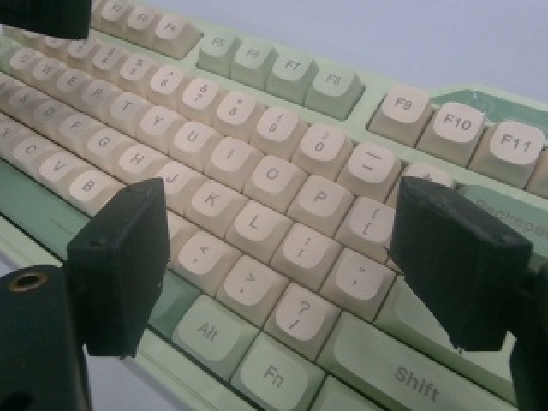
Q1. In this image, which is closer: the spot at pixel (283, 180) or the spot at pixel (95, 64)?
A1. Between the spot at pixel (283, 180) and the spot at pixel (95, 64), the one closer to the camera is the spot at pixel (283, 180).

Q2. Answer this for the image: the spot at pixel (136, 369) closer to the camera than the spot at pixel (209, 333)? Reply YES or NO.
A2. NO

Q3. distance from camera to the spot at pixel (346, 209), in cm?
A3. Relative to the camera, the spot at pixel (346, 209) sits at a depth of 13 centimeters.

